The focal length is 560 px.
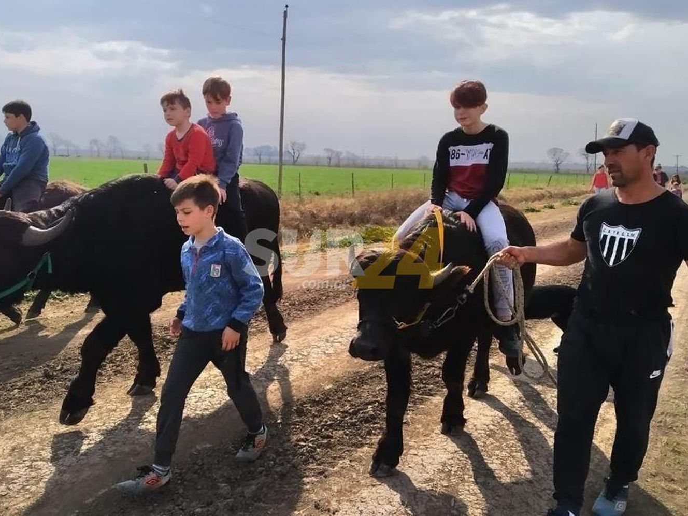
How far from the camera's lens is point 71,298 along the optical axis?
852 cm

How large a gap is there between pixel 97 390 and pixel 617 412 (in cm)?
432

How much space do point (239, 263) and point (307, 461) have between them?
1541 millimetres

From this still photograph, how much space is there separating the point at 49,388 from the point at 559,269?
8.84m

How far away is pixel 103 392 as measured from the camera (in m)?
5.13

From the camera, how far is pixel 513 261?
3825mm

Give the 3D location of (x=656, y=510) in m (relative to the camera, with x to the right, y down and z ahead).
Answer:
(2.01, 1.62, 3.63)

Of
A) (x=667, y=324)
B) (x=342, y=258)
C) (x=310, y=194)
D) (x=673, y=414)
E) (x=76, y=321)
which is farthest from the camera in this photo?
(x=310, y=194)

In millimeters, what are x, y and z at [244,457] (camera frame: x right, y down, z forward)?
(-717, 1435, 4046)

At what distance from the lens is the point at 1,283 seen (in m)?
4.78

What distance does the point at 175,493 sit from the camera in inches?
143

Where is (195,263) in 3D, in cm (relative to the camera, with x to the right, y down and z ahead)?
(-99, 4, 374)

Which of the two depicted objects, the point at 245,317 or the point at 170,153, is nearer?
the point at 245,317

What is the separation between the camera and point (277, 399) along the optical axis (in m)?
5.10

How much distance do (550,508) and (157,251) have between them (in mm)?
3894

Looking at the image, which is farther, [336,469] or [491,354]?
[491,354]

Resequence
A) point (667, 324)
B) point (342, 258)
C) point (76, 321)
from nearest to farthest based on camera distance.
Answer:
point (667, 324)
point (76, 321)
point (342, 258)

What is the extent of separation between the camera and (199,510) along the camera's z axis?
3454mm

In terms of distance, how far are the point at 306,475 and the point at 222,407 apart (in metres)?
1.27

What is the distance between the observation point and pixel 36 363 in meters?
5.75

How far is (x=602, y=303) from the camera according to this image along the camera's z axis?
3.27m

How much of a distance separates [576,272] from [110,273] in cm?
851

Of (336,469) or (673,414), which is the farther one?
(673,414)
